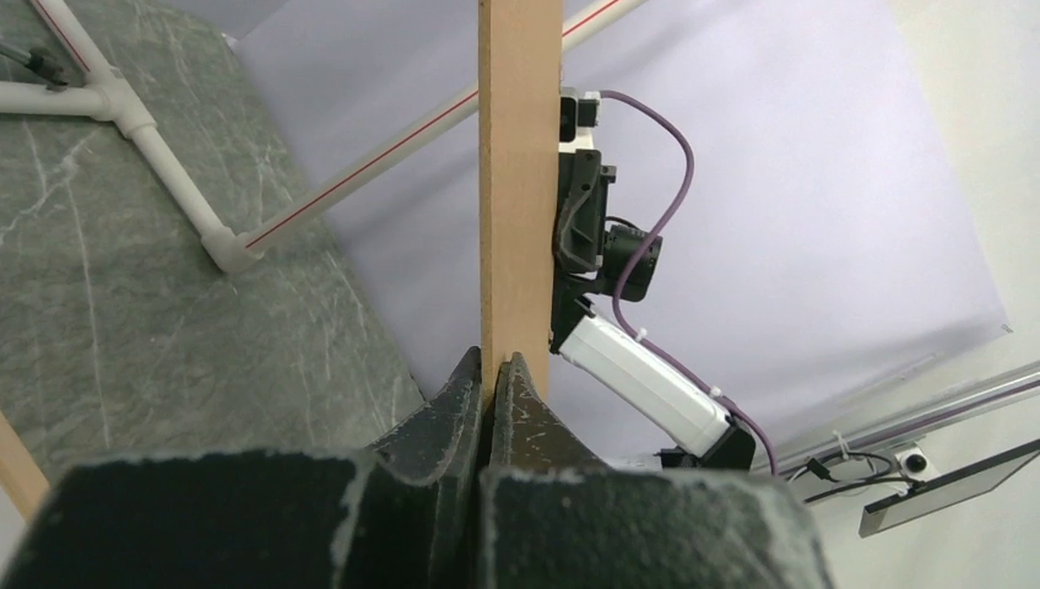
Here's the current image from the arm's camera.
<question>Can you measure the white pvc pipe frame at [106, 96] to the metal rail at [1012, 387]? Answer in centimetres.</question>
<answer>119.6</answer>
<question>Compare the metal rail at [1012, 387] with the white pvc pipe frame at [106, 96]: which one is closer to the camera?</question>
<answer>white pvc pipe frame</answer>
